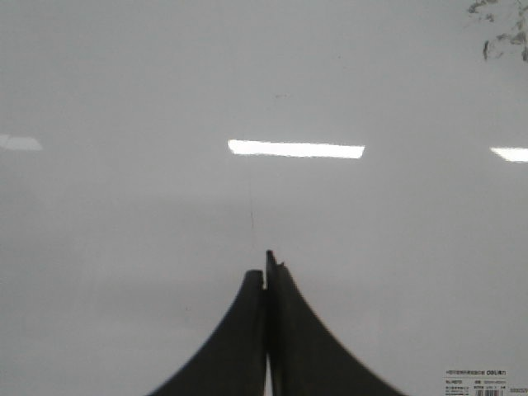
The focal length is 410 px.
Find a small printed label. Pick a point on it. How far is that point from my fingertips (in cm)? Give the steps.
Where the fingertips would meet: pixel (271, 299), depth ≈ 11.7 cm
Small printed label: pixel (460, 383), depth ≈ 32.5 cm
Ahead = object depth - fingertip depth = 32.5 - 11.7 = 20.8 cm
Right of the fingertips ≈ 15.5 cm
Down from the fingertips ≈ 12.2 cm
Total distance = √(ahead² + right² + down²) = √(20.8² + 15.5² + 12.2²) = 28.7 cm
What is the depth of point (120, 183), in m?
0.310
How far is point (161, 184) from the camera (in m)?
0.309
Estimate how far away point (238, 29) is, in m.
0.310
